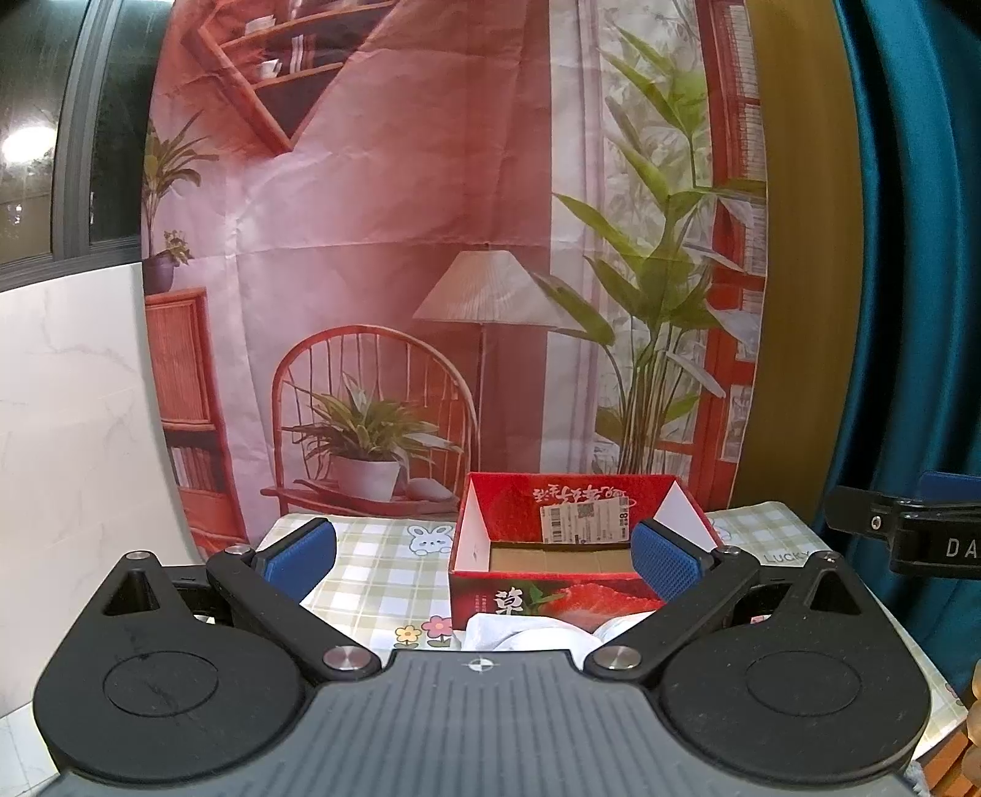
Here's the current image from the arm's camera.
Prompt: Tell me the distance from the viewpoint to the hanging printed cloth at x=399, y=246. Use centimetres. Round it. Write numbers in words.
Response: seventy-two centimetres

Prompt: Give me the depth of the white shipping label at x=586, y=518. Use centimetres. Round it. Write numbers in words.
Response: sixty-four centimetres

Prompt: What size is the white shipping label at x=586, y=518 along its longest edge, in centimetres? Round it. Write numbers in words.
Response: thirteen centimetres

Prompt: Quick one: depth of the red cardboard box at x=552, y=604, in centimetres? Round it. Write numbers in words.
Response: forty-four centimetres

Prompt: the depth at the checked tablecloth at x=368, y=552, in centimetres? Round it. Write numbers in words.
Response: sixty-six centimetres

